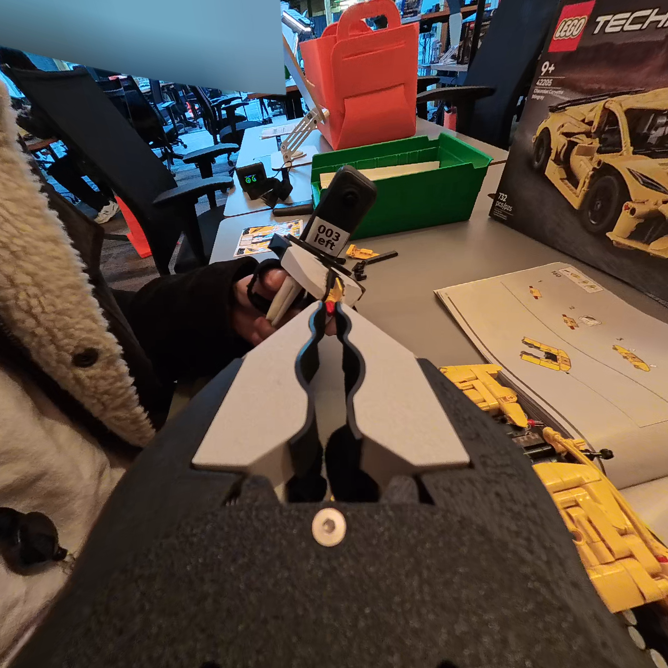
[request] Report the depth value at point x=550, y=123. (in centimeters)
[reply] 38
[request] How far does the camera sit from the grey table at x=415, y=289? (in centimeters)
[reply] 40
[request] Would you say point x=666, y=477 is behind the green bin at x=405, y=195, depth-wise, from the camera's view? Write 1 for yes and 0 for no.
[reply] 0
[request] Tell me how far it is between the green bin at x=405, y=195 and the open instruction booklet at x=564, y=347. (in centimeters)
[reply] 32
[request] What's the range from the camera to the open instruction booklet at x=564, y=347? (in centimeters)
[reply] 30
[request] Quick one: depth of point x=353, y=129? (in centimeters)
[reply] 87
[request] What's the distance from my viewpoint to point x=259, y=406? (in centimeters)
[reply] 8
